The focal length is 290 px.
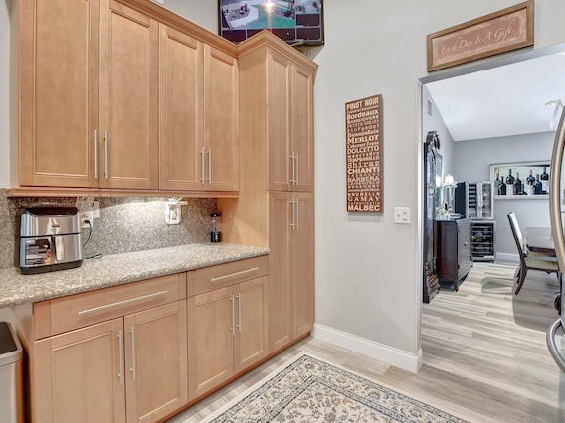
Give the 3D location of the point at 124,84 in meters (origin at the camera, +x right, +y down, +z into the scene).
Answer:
(-0.95, -0.76, 1.70)

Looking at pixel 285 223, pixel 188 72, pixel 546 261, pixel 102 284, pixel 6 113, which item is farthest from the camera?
pixel 546 261

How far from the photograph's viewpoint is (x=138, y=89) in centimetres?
175

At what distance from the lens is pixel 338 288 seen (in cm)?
257

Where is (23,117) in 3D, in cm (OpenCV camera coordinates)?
(-126, -46, 136)

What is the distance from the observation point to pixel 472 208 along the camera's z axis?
22.6ft

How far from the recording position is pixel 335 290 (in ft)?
8.49

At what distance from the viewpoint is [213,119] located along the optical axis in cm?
216

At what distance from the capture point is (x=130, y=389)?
4.68 ft

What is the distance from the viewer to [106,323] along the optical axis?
1.35 m

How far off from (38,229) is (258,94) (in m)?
1.66

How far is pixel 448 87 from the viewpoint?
4.06 metres

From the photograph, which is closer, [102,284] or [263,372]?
[102,284]

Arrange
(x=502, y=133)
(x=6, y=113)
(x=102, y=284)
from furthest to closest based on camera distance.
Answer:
(x=502, y=133) → (x=6, y=113) → (x=102, y=284)

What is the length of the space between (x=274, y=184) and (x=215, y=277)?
0.84m

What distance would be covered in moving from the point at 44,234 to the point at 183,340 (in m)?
0.93

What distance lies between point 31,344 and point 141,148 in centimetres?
114

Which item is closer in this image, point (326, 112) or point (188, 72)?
point (188, 72)

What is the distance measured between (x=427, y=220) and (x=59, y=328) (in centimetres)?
363

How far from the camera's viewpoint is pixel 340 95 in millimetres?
2528

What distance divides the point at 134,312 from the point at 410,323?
1902 millimetres

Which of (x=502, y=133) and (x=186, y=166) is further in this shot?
(x=502, y=133)

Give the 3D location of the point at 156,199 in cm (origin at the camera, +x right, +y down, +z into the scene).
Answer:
(-97, -10, 217)
